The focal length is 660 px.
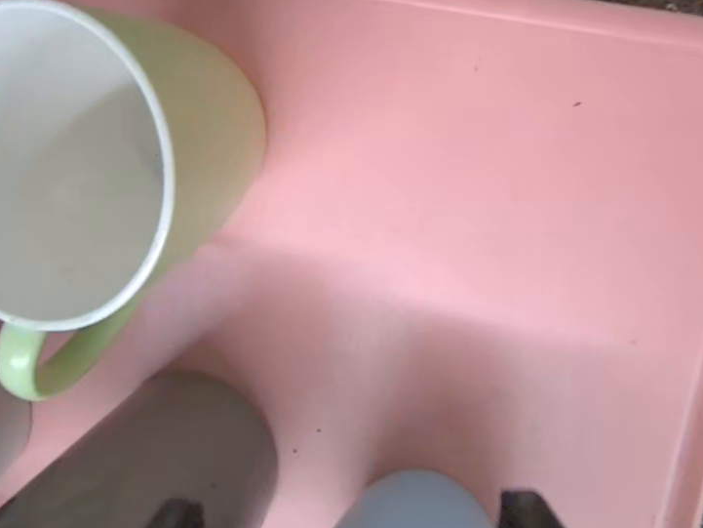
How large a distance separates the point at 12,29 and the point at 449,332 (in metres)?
0.18

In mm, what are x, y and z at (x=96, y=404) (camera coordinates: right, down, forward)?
(-117, 57, 312)

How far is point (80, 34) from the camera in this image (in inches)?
7.24

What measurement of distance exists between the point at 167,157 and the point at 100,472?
117 mm

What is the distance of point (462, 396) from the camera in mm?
274

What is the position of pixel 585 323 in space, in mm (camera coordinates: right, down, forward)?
(89, 19, 256)

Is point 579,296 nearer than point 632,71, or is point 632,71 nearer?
point 632,71

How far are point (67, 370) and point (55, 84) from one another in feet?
0.27

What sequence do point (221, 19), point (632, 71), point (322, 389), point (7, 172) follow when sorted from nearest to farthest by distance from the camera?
point (7, 172), point (632, 71), point (221, 19), point (322, 389)

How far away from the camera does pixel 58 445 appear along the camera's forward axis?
1.058 ft

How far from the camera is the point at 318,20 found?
0.24m

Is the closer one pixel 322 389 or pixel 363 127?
pixel 363 127

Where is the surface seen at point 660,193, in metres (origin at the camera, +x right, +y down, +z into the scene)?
(0.112, -0.025, 0.237)

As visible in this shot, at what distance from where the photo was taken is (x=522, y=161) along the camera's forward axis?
244 mm

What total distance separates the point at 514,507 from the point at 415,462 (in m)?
0.20

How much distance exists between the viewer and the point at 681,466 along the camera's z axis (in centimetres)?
26.1

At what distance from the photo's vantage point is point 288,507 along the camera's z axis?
30.4 cm

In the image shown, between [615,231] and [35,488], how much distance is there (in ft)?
0.70

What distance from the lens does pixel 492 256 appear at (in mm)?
256

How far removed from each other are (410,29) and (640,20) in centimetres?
8.0

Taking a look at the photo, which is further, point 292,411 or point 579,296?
point 292,411

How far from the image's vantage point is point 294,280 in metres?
0.28

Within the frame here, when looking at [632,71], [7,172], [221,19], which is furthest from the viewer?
[221,19]
